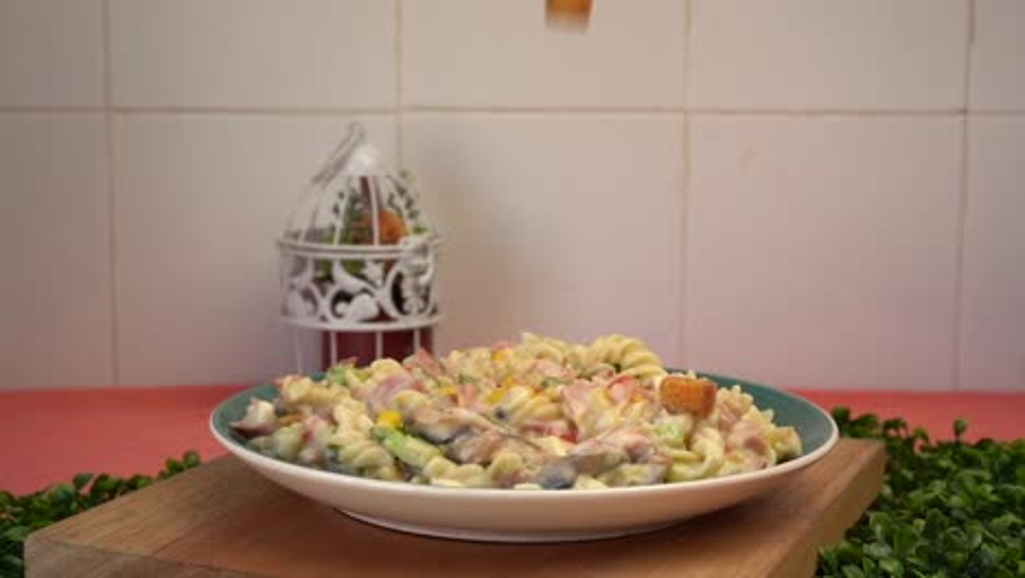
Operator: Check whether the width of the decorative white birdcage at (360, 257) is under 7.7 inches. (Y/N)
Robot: Y
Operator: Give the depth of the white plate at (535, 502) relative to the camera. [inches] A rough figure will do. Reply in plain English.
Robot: It's about 32 inches away.
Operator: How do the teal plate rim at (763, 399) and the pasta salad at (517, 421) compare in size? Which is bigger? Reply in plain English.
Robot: The teal plate rim is the larger one.
